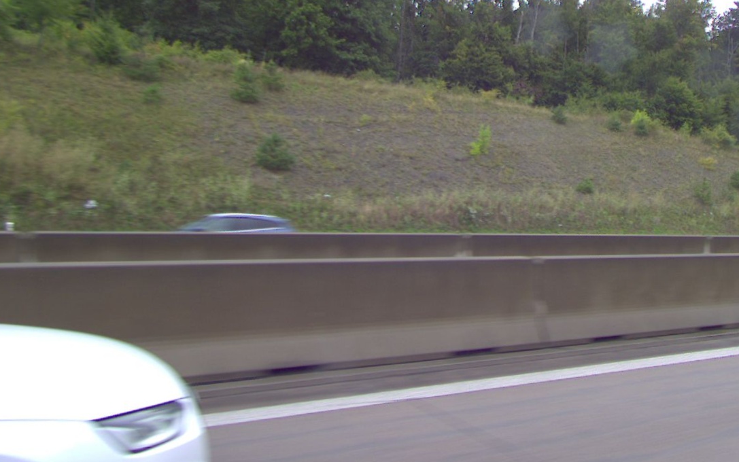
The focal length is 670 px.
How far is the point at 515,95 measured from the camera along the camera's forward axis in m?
62.0

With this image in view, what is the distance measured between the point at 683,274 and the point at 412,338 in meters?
4.42

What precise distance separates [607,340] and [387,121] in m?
34.2

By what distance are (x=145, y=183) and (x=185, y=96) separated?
9232mm

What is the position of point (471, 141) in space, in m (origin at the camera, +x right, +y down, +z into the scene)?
(6.39, -5.36, 41.19)

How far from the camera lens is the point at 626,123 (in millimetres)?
55703

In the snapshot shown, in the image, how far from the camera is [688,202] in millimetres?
45466

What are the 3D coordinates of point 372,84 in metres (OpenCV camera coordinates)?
(0.33, -9.68, 46.02)

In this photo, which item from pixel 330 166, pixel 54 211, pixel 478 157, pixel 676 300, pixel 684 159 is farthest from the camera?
pixel 684 159

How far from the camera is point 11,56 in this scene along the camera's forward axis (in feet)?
115

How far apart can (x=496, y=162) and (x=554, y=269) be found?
3414cm

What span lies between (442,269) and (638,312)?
3061mm

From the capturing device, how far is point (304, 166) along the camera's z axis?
34356 mm

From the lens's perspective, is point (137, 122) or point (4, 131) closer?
point (4, 131)

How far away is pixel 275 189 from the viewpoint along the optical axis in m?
31.9

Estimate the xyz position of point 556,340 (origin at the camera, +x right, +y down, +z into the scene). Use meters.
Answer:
(2.21, 1.25, 7.74)

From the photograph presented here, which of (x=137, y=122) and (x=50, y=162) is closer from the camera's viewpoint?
(x=50, y=162)

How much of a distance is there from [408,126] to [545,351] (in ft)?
114

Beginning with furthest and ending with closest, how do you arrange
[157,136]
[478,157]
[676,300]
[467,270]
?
[478,157], [157,136], [676,300], [467,270]

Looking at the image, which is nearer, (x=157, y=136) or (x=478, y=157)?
(x=157, y=136)

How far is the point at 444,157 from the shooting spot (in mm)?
39559

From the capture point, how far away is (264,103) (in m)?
38.5

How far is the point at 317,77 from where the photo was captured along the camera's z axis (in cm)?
4412
